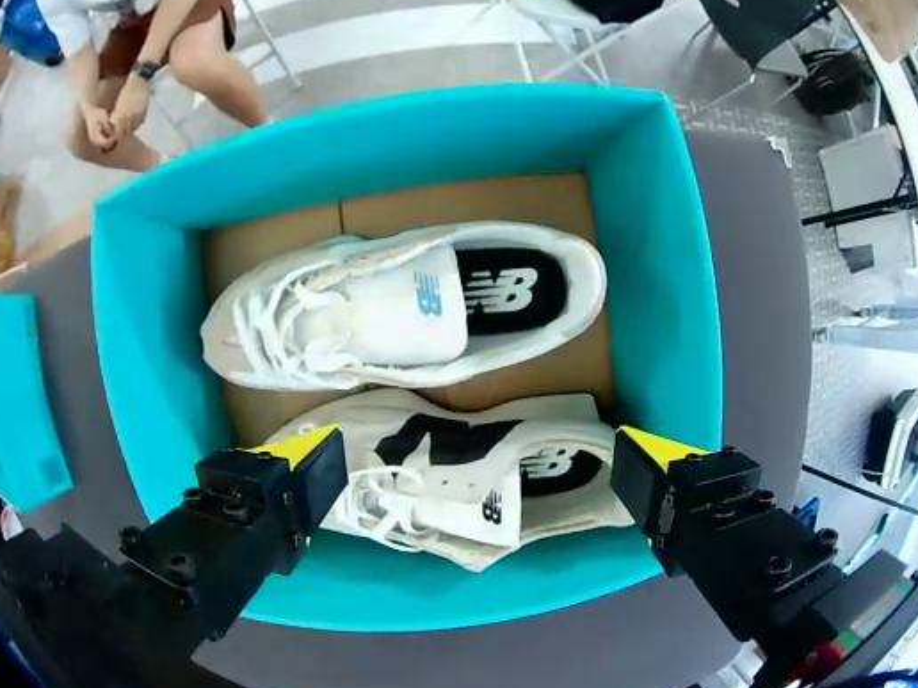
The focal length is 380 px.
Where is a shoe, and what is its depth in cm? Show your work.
Location: (442, 304)
Edges: (396, 237), (412, 386)
Size in the image = √((412 - 396)² + (386 - 237)²) = 150 px
True size ≈ 8.2 cm
Distance from the camera = focal length · true size / size in the image = 380 · 8.2 / 150 = 20.8 cm
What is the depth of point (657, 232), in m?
0.21
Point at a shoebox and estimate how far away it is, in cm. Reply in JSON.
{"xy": [591, 162], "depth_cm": 28.0}
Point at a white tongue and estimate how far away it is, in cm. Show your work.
Location: (402, 317)
Edges: (367, 274), (398, 365)
Size in the image = √((398 - 367)² + (365 - 274)²) = 96 px
True size ≈ 5.3 cm
Distance from the camera = focal length · true size / size in the image = 380 · 5.3 / 96 = 21.0 cm
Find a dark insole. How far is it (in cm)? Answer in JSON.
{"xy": [513, 285], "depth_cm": 25.6}
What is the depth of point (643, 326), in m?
0.25
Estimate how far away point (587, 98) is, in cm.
17.5
